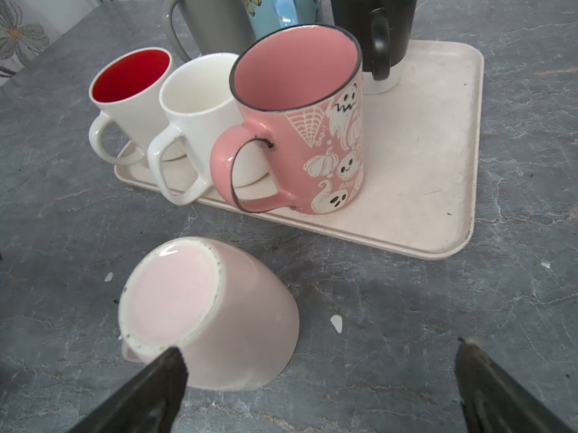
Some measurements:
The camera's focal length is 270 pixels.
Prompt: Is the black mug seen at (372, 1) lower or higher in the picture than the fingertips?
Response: higher

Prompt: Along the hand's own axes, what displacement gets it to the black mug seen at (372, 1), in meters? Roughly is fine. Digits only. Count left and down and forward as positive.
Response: -0.05, -0.13, 0.22

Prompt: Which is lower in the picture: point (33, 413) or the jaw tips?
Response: point (33, 413)

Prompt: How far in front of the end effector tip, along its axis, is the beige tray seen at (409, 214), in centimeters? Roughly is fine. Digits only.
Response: 15

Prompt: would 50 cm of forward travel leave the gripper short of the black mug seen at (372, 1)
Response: no

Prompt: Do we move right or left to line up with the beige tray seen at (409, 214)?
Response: right

